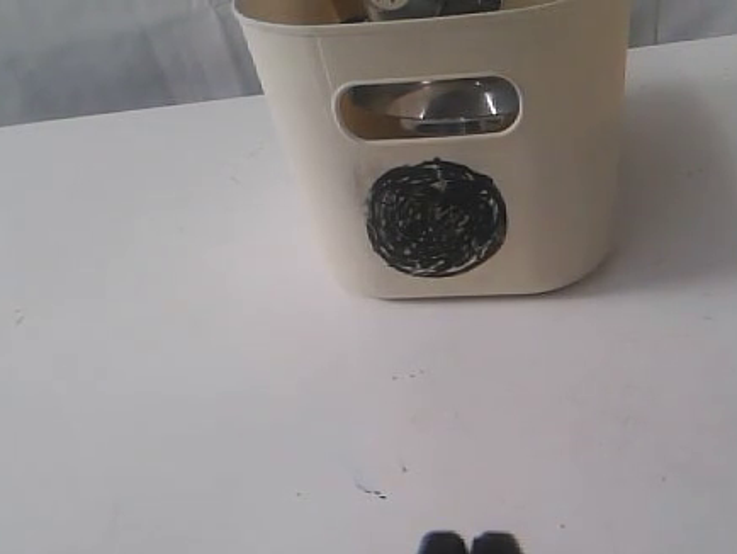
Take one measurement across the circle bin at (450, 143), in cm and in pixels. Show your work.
True size ≈ 15.4 cm
Opposite edges: (287, 149), (618, 149)
Size in pixels = 618 - 287 = 331 px
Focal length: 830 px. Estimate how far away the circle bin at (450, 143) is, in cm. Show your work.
Distance = focal length × true size / size in pixels = 830 × 15.4 / 331 = 38.6 cm
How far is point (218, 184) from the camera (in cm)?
57.0
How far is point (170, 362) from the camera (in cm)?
41.7
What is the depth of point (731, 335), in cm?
38.5
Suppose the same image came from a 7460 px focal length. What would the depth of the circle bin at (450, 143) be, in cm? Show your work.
Distance = focal length × true size / size in pixels = 7460 × 15.4 / 331 = 347.1 cm
